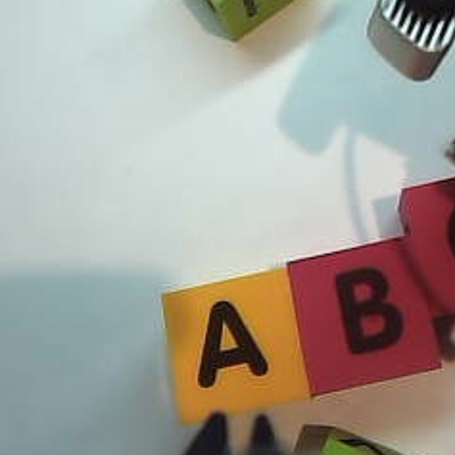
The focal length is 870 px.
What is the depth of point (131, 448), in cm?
37.1
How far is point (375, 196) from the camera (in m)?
0.394
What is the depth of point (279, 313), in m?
0.333
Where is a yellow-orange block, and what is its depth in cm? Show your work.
Location: (235, 346)
Opposite edges: (220, 282), (246, 408)
Apparent size = sqrt((246 - 220)^2 + (408 - 282)^2) = 129 px
Actual size ≈ 4.7 cm
Distance from the camera = focal length * actual size / apparent size = 870 * 4.7 / 129 = 31.7 cm
